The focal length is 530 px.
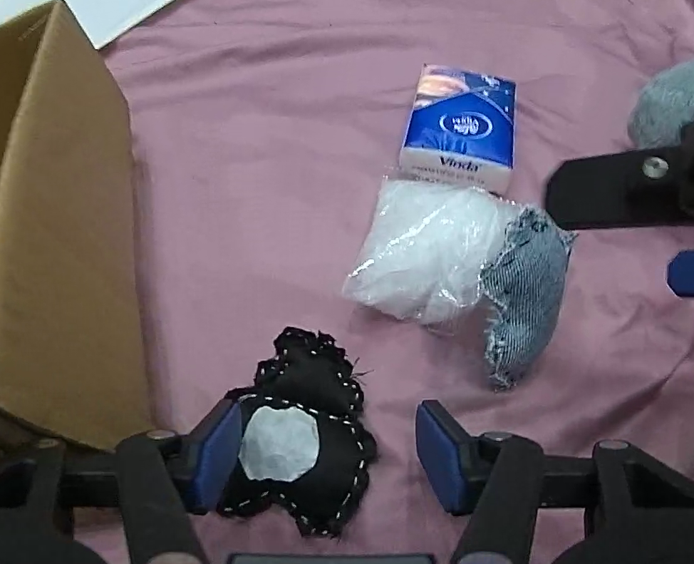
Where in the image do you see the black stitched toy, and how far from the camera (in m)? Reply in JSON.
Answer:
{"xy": [311, 437], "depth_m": 0.163}

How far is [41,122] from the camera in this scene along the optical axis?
14.8cm

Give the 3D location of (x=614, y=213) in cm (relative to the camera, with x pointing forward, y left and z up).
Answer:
(11.0, -6.1, 1.6)

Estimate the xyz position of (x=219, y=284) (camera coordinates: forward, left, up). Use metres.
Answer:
(0.215, 0.053, -0.001)

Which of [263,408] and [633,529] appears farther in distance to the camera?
[263,408]

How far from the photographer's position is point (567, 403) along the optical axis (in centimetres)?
18.5

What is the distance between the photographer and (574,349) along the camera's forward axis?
201 millimetres

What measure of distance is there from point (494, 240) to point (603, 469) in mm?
111

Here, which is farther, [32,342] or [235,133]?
[235,133]

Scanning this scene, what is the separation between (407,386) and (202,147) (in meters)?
0.161

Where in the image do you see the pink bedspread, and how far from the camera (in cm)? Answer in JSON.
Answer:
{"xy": [307, 45], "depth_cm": 30.6}

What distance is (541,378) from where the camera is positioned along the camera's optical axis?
0.191 m

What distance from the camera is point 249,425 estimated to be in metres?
0.165

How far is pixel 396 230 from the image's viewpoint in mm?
200

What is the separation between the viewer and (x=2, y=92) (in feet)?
0.688

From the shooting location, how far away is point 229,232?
0.230m

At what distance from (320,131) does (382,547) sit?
19.7cm

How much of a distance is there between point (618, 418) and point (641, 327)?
47 millimetres

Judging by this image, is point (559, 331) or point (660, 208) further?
point (559, 331)

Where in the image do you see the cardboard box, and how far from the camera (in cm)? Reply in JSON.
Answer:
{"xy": [65, 237], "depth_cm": 14.6}
